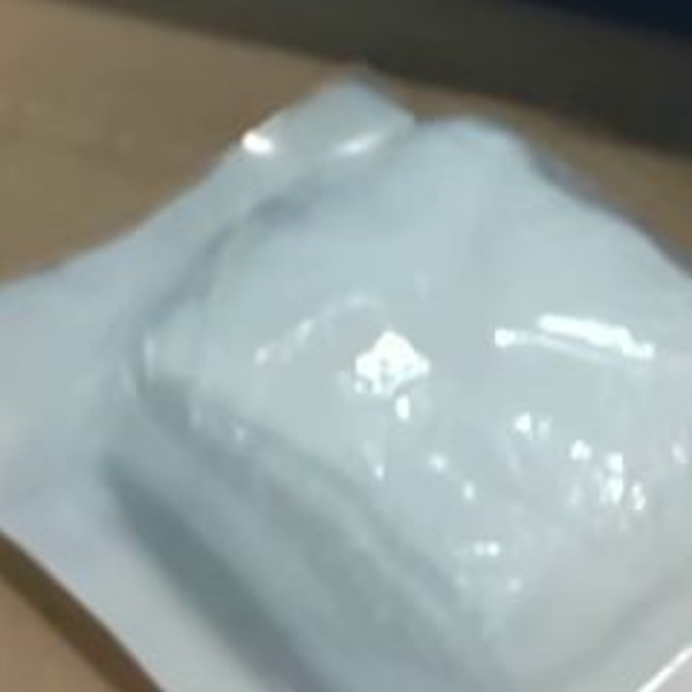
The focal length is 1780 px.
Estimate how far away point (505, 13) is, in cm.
23.5
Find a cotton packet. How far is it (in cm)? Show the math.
Location: (458, 508)
Edge pixels: (149, 672), (639, 230)
Size in pixels = √((639 - 149)² + (672 - 230)²) = 660 px
Real size ≈ 6.1 cm
Distance = focal length · real size / size in pixels = 1780 · 6.1 / 660 = 16.5 cm
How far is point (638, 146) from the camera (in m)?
0.219
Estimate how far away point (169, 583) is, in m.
0.166
